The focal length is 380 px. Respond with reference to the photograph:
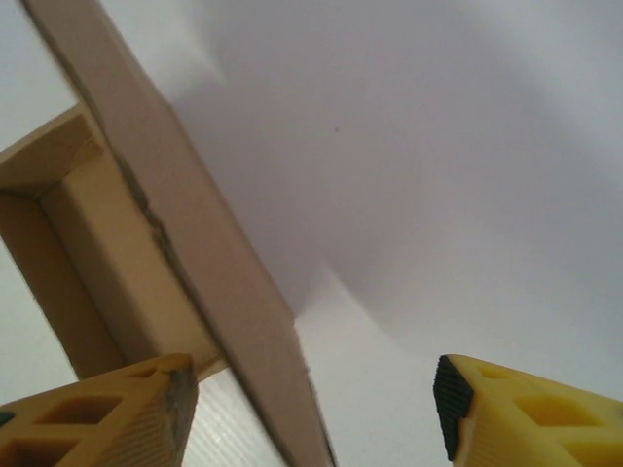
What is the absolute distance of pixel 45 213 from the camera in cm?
23.6

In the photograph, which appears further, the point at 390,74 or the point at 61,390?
the point at 390,74

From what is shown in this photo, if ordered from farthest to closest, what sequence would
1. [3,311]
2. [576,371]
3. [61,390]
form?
1. [3,311]
2. [576,371]
3. [61,390]

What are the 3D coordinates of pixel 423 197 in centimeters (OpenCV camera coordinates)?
(6.4, -2.0, 22.0)

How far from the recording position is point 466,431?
0.251ft

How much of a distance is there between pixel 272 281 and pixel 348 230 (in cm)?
5.4

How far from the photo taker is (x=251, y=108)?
0.23 metres

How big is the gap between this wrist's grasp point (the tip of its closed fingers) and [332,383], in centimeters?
13.7

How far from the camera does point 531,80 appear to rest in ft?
0.71

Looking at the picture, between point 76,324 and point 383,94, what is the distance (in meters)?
0.22

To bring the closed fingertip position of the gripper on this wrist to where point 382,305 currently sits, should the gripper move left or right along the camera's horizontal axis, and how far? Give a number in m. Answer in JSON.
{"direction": "right", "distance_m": 0.039}

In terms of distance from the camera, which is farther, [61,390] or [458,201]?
[458,201]

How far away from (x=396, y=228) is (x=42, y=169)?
21.1 cm

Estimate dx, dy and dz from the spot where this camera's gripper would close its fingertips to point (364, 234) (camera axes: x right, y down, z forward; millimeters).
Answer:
(29, -34, 128)

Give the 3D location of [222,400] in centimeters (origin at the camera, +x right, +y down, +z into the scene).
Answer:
(-5.4, 9.9, 22.4)

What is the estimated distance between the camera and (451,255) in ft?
0.71

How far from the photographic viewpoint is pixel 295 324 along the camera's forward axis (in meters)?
0.22

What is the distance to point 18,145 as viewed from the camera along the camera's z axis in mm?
201

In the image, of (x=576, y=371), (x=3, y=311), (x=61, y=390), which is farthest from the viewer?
(x=3, y=311)

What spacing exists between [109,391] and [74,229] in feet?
0.65

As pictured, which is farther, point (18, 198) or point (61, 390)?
point (18, 198)

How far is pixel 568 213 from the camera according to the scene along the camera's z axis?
0.701 feet

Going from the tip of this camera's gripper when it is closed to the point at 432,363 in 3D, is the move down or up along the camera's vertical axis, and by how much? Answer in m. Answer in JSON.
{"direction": "down", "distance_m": 0.039}

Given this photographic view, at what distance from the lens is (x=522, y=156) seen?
217 mm

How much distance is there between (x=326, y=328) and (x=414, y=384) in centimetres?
5.9

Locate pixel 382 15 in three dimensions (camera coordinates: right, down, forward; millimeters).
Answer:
(41, -130, 225)

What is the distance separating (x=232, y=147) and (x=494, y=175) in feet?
0.51
